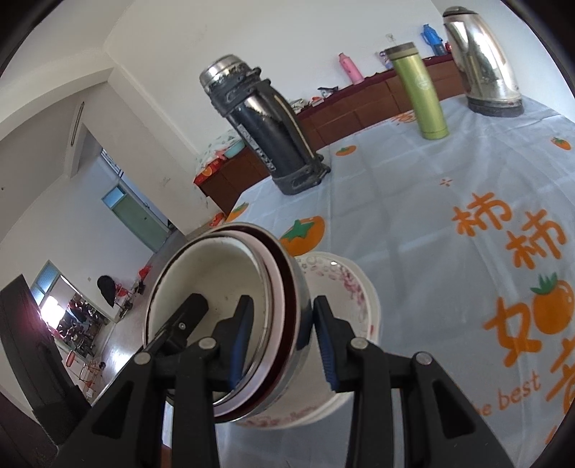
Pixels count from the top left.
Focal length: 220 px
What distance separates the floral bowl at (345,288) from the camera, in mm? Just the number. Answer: 186
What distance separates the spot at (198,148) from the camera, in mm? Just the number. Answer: 2663
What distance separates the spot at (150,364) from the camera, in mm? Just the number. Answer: 62
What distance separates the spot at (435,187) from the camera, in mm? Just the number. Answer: 231
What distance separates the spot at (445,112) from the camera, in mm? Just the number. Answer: 329
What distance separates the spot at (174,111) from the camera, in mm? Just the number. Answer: 2280
